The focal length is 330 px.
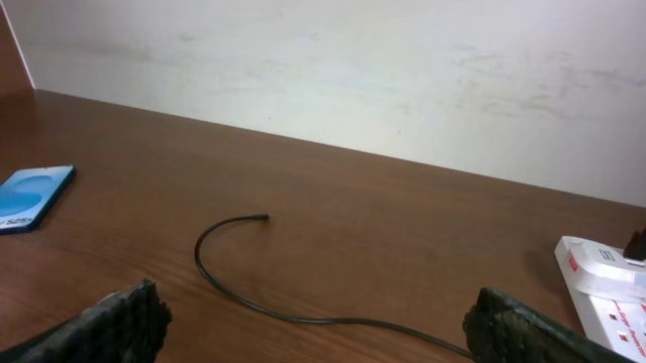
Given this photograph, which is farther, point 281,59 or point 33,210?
point 281,59

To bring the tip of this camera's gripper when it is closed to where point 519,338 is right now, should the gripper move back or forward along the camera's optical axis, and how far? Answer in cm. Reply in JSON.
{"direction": "back", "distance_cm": 2.3}

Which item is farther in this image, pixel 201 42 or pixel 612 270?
pixel 201 42

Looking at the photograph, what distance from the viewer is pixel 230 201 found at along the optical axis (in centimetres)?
46.2

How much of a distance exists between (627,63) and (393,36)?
12.99 inches

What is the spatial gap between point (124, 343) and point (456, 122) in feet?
1.913

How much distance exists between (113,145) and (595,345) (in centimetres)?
69.6

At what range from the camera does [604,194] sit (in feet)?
1.768

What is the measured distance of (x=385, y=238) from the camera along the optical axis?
410mm

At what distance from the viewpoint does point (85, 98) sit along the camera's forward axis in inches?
33.13

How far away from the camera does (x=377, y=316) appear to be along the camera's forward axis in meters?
0.304

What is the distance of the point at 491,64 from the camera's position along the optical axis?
512 millimetres

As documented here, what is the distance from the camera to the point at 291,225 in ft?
1.379

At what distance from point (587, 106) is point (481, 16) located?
212mm

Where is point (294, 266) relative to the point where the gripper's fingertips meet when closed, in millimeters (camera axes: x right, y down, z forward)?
(-28, 59, 260)

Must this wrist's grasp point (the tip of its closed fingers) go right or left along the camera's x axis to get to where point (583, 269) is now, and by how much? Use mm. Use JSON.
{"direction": "right", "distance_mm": 251}

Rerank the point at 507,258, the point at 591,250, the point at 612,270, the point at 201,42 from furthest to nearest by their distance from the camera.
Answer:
the point at 201,42 > the point at 507,258 > the point at 591,250 > the point at 612,270

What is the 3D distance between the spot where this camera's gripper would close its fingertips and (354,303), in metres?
0.240

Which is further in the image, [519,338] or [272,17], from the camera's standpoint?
[272,17]

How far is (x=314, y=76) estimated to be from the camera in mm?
615

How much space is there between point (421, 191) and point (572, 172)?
0.262 meters

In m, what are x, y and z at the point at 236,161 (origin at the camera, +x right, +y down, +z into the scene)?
(-0.145, -0.032, 0.572)

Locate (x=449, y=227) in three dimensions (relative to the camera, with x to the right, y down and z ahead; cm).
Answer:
(17.4, 6.3, 43.9)

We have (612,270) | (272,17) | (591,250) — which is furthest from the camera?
(272,17)

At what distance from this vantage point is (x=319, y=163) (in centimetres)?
58.9

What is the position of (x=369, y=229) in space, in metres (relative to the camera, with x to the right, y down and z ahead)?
(0.065, 0.063, 0.425)

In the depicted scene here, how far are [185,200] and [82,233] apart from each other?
0.123 metres
